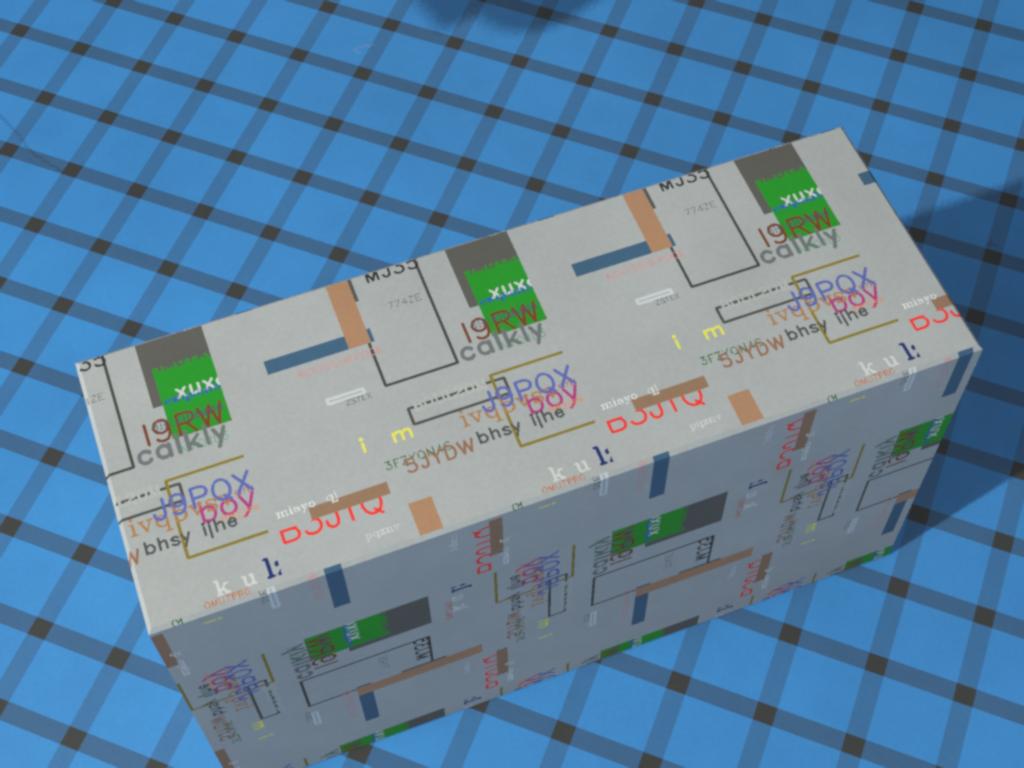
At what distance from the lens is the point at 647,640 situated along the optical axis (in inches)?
14.38

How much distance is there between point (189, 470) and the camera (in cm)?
28.6

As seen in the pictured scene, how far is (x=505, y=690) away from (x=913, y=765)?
93 millimetres

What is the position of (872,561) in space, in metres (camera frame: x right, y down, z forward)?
(0.087, 0.043, 0.377)

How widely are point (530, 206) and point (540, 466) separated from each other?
162 millimetres

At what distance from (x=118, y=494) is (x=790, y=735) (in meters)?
0.164

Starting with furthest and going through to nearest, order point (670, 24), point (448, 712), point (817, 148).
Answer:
1. point (670, 24)
2. point (448, 712)
3. point (817, 148)

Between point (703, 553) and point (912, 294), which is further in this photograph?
point (703, 553)

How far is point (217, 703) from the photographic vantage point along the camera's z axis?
1.000 feet

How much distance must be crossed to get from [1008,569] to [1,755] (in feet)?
0.787

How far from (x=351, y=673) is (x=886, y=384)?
121 mm

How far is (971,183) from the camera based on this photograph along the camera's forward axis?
436 mm

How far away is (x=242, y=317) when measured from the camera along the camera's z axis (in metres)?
0.303

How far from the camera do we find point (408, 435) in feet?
0.948

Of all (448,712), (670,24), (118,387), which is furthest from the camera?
(670,24)

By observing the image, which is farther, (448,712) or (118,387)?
(448,712)

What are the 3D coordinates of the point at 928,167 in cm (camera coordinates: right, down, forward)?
(11.7, -6.1, 44.0)

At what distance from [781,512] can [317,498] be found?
0.104 metres

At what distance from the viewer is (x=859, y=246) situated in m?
0.310

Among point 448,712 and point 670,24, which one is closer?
point 448,712

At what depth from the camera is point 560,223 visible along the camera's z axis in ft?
1.029

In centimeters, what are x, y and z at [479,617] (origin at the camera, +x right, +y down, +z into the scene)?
(-0.7, 4.7, 31.7)

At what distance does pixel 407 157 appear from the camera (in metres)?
0.444
